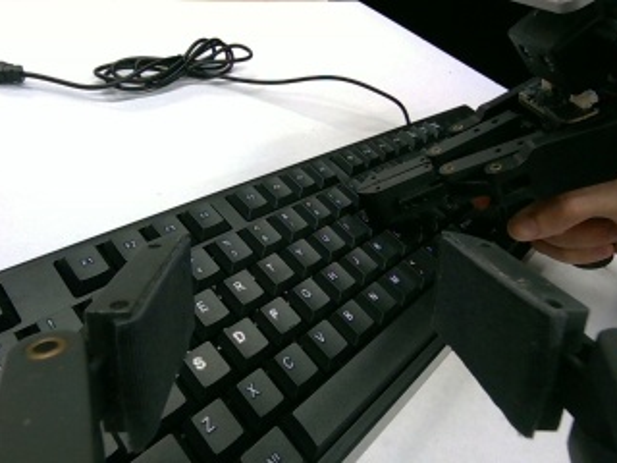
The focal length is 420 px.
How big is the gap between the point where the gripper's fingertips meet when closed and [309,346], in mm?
67

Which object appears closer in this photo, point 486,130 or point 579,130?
point 579,130

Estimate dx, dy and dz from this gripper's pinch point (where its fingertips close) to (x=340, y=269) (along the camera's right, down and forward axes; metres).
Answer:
(0.013, 0.010, 0.086)

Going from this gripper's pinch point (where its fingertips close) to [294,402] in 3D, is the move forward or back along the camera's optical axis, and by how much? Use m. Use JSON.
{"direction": "forward", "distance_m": 0.040}

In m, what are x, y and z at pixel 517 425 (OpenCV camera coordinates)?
(0.038, 0.035, 0.078)

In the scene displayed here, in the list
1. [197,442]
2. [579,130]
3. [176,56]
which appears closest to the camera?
[197,442]

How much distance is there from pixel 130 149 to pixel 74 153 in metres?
0.031

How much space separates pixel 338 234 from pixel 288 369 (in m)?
0.084

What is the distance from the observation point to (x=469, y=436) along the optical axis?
185mm

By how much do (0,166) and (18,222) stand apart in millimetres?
42

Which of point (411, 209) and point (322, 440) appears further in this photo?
point (411, 209)

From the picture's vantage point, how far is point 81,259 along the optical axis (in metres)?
0.155

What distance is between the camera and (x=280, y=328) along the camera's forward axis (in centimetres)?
16.5

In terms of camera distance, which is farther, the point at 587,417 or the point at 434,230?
the point at 434,230

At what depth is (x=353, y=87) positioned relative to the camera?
1.333ft

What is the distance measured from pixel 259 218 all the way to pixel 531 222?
0.136 m

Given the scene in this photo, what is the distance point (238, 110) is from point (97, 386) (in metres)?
0.278

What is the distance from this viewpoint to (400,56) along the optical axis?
515 mm

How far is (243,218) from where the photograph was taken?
0.206m

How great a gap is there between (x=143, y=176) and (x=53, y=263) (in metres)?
0.089

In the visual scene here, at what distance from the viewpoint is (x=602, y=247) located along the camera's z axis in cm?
23.8

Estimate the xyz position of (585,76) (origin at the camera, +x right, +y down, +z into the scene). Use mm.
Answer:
(120, -68, 189)

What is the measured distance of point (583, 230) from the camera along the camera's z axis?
229 mm

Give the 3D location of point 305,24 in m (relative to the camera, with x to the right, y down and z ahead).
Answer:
(-0.004, -0.244, 0.492)

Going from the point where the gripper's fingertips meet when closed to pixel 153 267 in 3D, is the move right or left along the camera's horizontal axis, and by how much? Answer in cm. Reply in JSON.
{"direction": "left", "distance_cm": 3.3}

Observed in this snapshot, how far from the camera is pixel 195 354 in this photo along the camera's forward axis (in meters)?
0.146

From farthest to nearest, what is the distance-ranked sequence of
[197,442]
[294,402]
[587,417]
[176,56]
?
[176,56] > [294,402] > [197,442] > [587,417]
